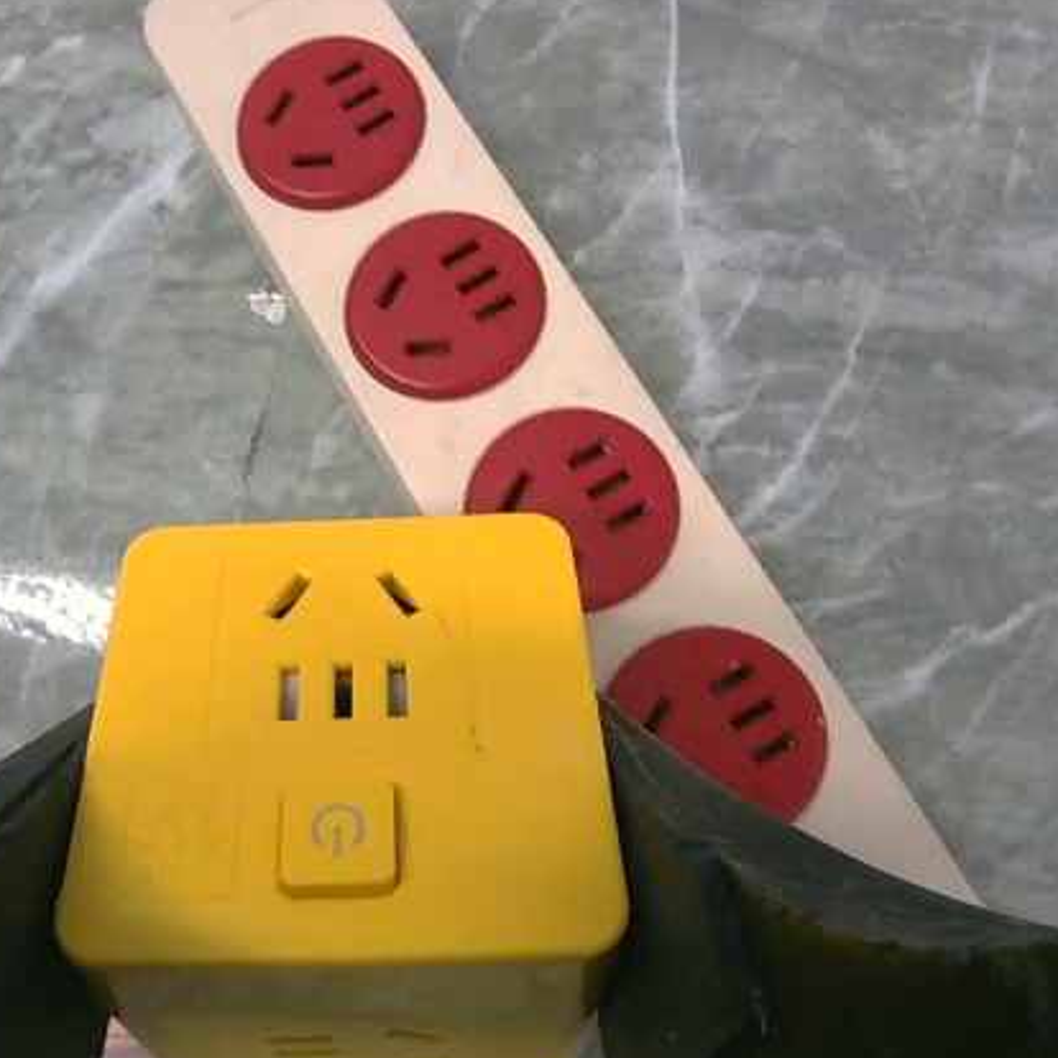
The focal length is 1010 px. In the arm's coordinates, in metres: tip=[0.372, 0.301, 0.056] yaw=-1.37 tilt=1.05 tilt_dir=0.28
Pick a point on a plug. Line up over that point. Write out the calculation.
Plug: pixel (343, 831)
Spot straight below the gripper: (355, 717)
Gap right in the picture ~ 0.006 m
Gap up in the picture ~ -0.014 m
Picture right, in the arm's axes = (cos(yaw), sin(yaw)) = (cos(-1.37), sin(-1.37)) = (0.199, -0.980)
Picture up, in the arm's axes = (-sin(yaw), cos(yaw)) = (0.980, 0.199)
Move = gap right * picture right + gap up * picture up = 0.006 * (0.199, -0.980) + (-0.014) * (0.980, 0.199) = (-0.013, -0.009) m
New position = tip + move = (0.372, 0.301) + (-0.013, -0.009) = (0.359, 0.292) m
Length of the move = sqrt((-0.013)**2 + (-0.009)**2) = 0.016 m
Already lined up (within 0.02 m)? 0.016 < 0.02, so yes
